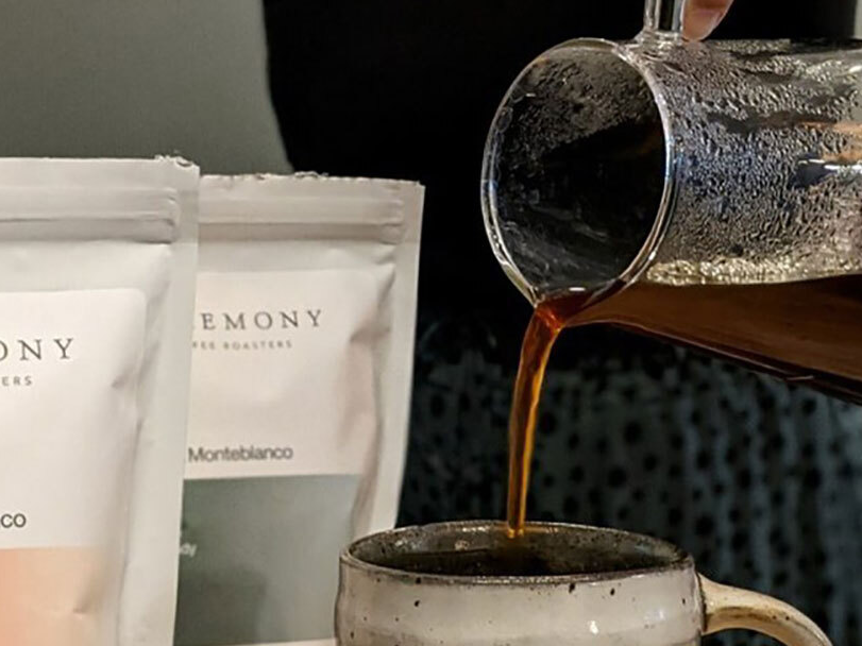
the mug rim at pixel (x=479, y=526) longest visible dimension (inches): 3.4
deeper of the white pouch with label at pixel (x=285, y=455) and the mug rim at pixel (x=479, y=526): white pouch with label
